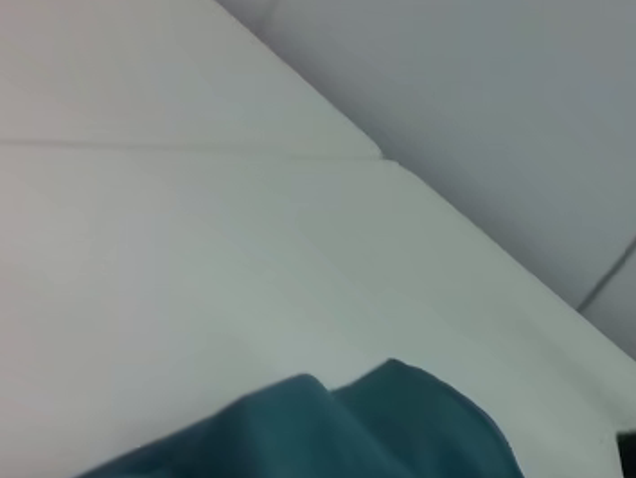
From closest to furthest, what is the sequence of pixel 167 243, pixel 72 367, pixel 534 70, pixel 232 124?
pixel 72 367, pixel 167 243, pixel 232 124, pixel 534 70

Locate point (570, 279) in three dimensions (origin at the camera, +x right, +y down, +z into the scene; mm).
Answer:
(200, 32, 857)

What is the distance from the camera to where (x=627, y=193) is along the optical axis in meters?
0.828

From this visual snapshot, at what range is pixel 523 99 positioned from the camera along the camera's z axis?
86.4 centimetres

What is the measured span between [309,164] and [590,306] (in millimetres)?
259

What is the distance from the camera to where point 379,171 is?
83.9 centimetres

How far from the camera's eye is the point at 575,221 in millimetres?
851

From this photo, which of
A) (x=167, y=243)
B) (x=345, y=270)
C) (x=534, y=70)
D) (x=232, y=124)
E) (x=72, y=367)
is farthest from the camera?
(x=534, y=70)

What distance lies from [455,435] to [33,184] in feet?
0.741

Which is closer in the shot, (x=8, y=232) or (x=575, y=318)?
(x=8, y=232)

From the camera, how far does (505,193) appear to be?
0.879 metres

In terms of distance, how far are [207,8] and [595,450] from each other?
1.694 ft

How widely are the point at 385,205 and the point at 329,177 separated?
48mm

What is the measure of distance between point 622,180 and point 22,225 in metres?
0.501

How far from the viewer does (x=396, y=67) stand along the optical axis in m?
0.919

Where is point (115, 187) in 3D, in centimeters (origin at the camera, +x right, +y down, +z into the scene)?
(-10.1, -2.5, 56.2)

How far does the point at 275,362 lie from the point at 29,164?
0.150m

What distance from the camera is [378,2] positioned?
0.922 metres

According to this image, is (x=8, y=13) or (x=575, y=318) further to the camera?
(x=575, y=318)

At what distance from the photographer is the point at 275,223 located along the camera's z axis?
638mm

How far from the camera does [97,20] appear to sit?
2.479 ft

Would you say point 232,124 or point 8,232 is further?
point 232,124

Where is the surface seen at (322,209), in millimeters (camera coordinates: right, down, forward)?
(3, -19, 701)
